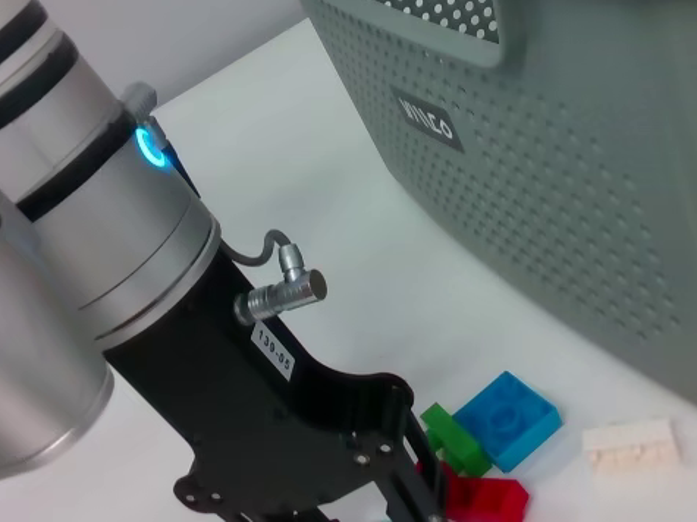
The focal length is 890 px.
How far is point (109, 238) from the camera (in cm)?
24.0
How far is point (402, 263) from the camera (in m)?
0.472
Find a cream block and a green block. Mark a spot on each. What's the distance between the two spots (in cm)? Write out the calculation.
Cream block: at (633, 447), depth ≈ 32.1 cm
Green block: at (454, 439), depth ≈ 35.1 cm
Difference in the image plane ≈ 6.1 cm
Depth difference = 35.1 - 32.1 = 3.0 cm
Straight-line distance = √(difference in the image plane² + depth difference²) = √(6.1² + 3.0²) = 6.8 cm
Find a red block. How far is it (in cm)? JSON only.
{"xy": [483, 497], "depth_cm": 32.9}
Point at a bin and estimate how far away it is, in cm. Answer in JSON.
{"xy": [593, 186], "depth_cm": 28.2}
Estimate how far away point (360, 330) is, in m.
0.445
